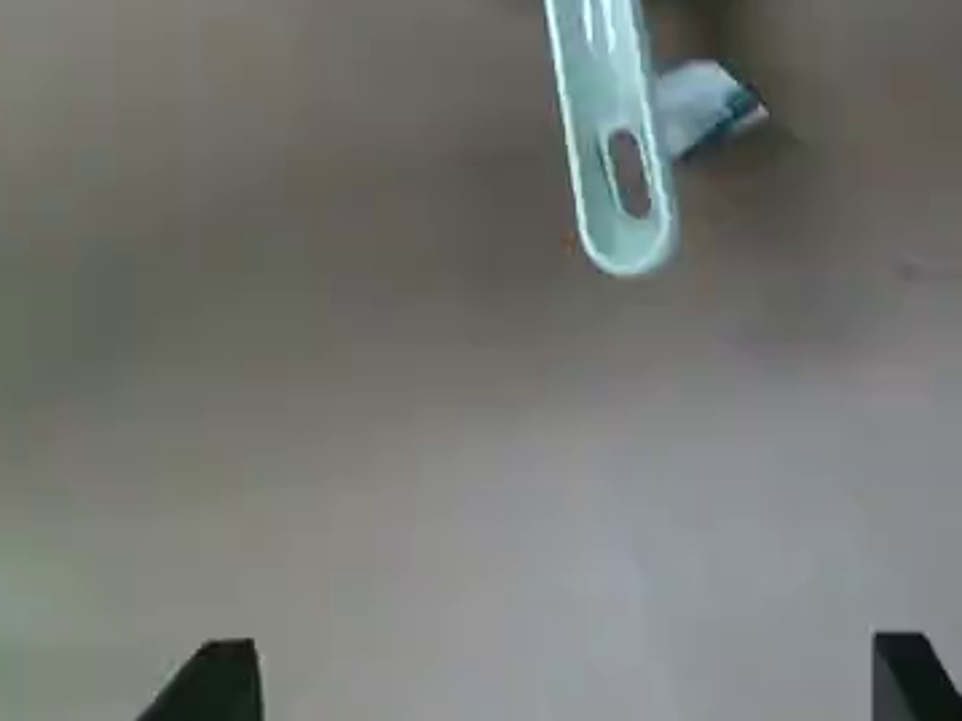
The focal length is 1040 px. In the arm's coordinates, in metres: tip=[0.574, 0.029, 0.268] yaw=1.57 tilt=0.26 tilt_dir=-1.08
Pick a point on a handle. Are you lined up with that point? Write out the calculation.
Handle: at (625, 218)
Going straight down, the gripper lands at: (767, 261)
Offset right in the picture ≈ -0.037 m
Offset up in the picture ≈ 0.030 m
Picture right, in the arm's axes = (cos(yaw), sin(yaw)) = (cos(1.57), sin(1.57)) = (0.001, 1.000)
Picture up, in the arm's axes = (-sin(yaw), cos(yaw)) = (-1.000, 0.001)
Move = offset right × picture right + offset up × picture up = -0.037 × (0.001, 1.000) + 0.030 × (-1.000, 0.001) = (-0.030, -0.037) m
Goal = tip + move = (0.574, 0.029) + (-0.030, -0.037) = (0.544, -0.008) m
Length of the move = √((-0.030)² + (-0.037)²) = 0.048 m
Lined up (within 0.02 m)? 0.048 ≥ 0.02, so no
